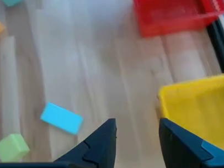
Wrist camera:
How long is the blue block at (61, 117) please?
=> 6.3 cm
How far does the blue block at (61, 117) lie from the point of view of this shot?
=> 28.0 cm
Is the yellow basket at (207, 100) or the green block at (11, 145) the nearer one?
=> the green block
Looking at the picture, what's the actual width of the blue block at (61, 117)?
=> 3.0 cm
